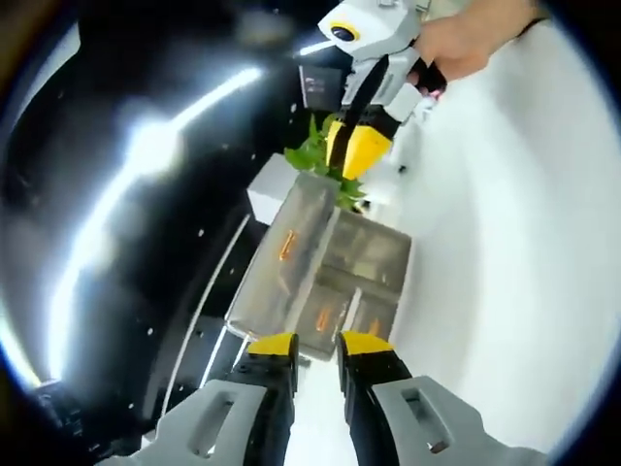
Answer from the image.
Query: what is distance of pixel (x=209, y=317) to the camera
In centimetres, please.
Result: ~345 centimeters
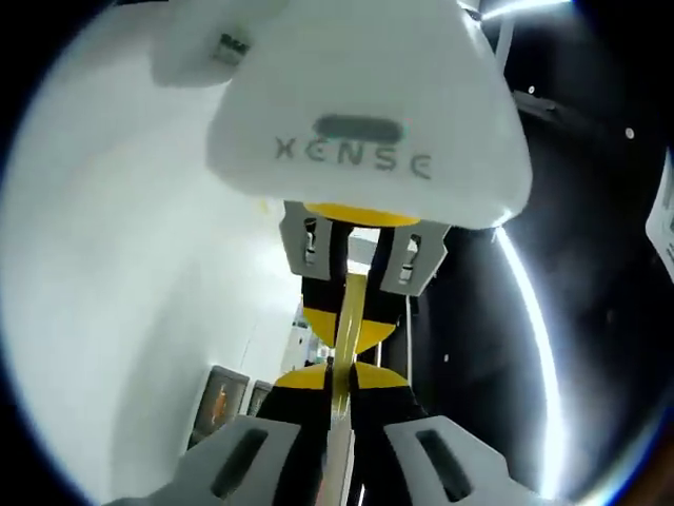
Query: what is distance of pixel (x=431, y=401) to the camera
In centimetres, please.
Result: ~253 centimeters
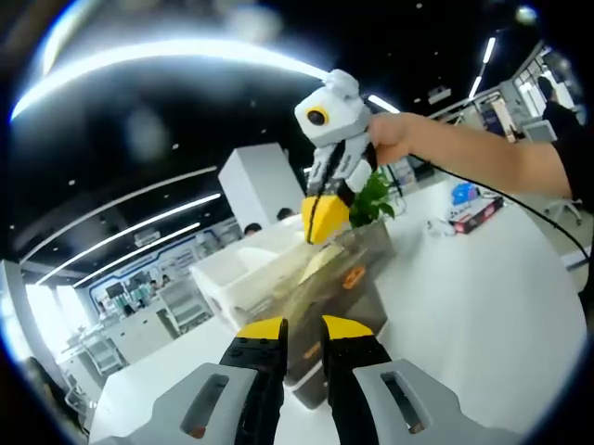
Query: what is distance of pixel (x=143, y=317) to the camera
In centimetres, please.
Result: ~170 centimeters
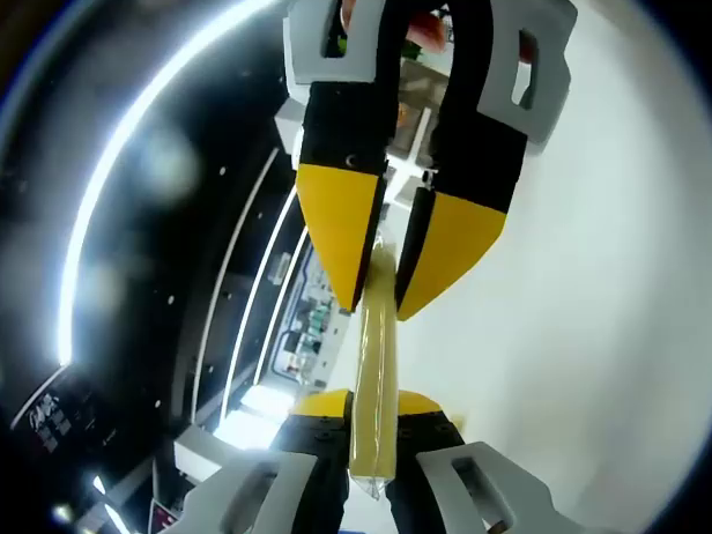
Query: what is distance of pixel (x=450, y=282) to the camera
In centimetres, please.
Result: ~7 centimeters
